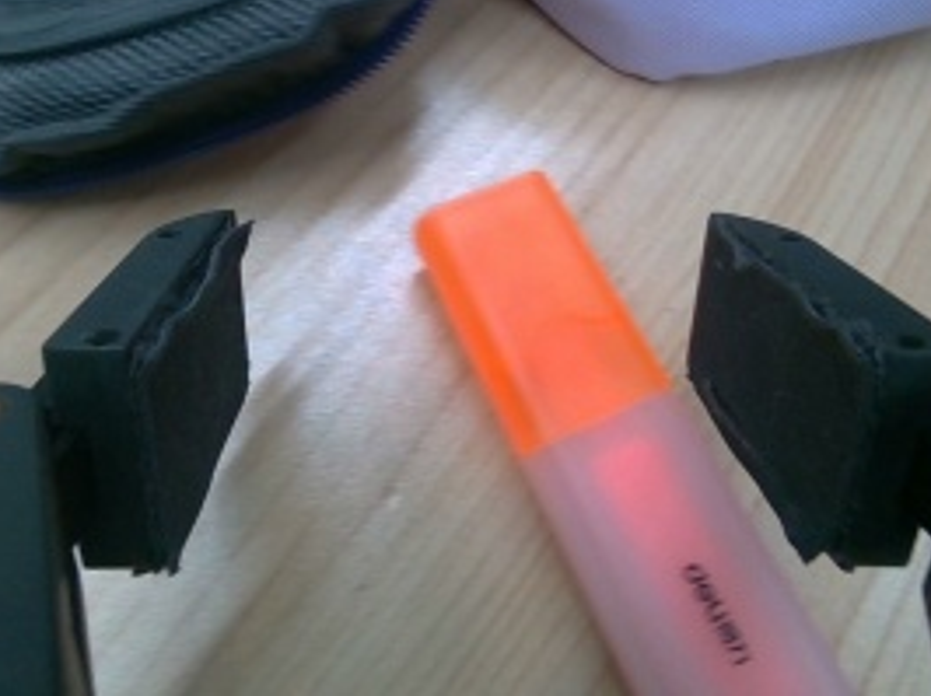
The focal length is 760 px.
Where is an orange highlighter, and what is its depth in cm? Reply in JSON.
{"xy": [705, 624], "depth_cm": 9.3}
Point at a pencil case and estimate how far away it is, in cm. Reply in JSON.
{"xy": [138, 5], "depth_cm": 12.4}
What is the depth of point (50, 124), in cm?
11.9
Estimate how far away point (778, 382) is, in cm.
8.4
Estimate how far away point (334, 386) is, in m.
0.121
